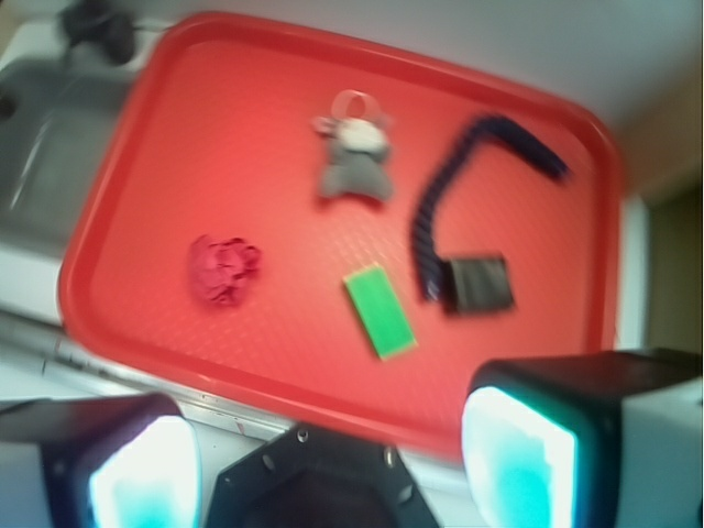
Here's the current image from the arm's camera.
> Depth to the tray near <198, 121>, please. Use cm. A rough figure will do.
About 29 cm from the camera.
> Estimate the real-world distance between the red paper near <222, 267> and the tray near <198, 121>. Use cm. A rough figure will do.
Close to 13 cm.
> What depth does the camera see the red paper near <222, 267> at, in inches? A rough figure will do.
Close to 10 in.
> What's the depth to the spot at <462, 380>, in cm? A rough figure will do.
27 cm or so.
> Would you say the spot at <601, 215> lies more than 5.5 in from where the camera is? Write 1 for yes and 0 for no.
1
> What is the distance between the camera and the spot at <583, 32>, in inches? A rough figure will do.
The spot at <583, 32> sits about 10 in away.
